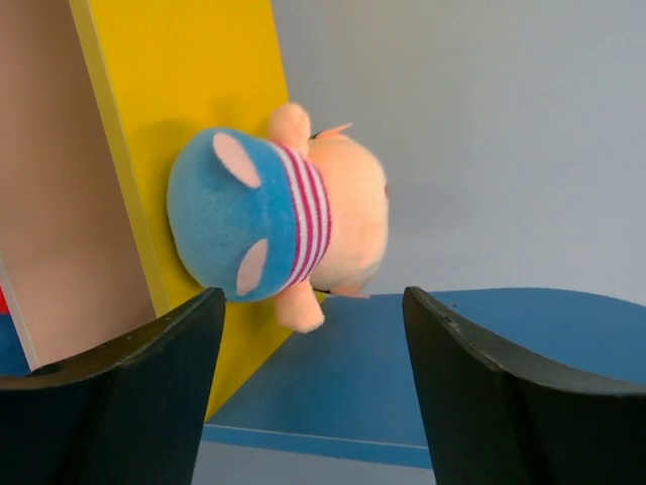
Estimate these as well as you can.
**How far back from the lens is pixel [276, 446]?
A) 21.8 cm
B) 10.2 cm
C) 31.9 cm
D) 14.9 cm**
A

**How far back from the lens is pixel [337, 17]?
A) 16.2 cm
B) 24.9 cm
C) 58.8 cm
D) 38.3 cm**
D

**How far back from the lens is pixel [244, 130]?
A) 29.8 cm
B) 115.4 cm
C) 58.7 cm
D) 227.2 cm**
A

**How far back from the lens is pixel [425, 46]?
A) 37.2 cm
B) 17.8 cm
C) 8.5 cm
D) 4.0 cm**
A

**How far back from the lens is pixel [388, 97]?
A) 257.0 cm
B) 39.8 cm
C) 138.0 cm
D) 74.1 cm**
B

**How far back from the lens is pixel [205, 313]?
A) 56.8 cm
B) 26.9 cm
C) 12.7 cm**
C

